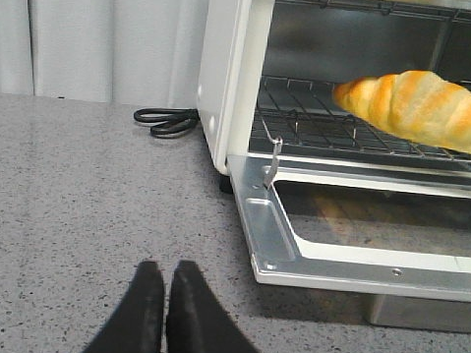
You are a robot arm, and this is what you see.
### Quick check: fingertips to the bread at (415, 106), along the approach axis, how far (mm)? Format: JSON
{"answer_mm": 266}

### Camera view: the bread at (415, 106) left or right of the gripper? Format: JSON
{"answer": "right"}

